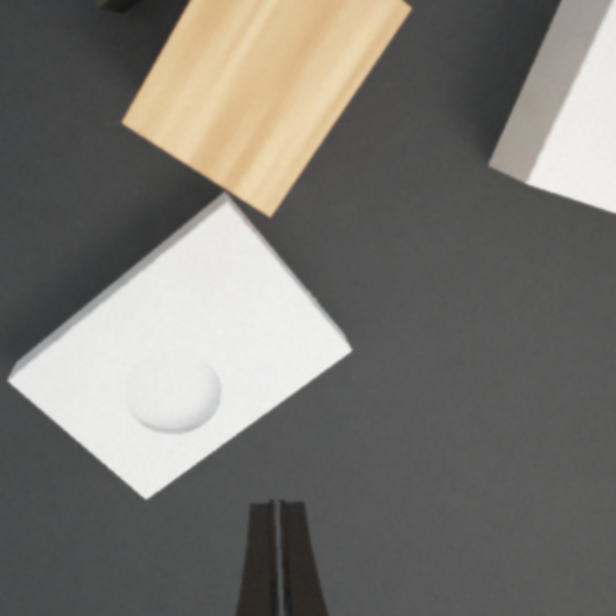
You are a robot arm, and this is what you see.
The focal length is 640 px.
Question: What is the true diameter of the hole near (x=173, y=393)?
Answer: 3cm

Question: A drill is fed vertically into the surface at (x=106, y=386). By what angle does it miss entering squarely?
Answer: 0 degrees

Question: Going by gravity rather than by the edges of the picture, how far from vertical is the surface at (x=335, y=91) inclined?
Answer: 90 degrees

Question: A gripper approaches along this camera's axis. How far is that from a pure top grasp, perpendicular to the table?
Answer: 25 degrees

